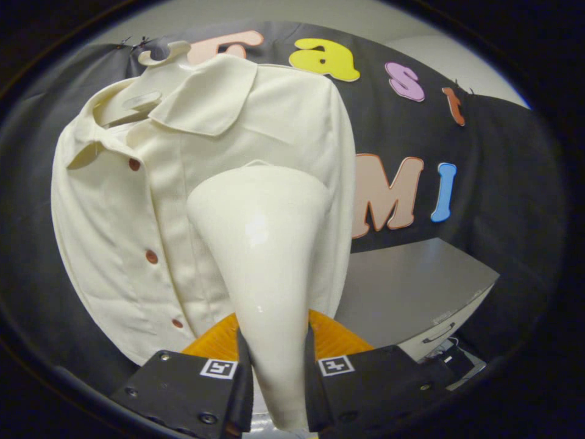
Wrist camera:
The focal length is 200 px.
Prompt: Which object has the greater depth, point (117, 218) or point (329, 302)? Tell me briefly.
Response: Point (329, 302) is farther.

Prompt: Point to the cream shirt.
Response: (128, 225)

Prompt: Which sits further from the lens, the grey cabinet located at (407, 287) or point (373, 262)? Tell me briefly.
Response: Point (373, 262) sits farther back.

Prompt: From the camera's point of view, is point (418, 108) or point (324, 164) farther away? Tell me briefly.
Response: I think point (418, 108).

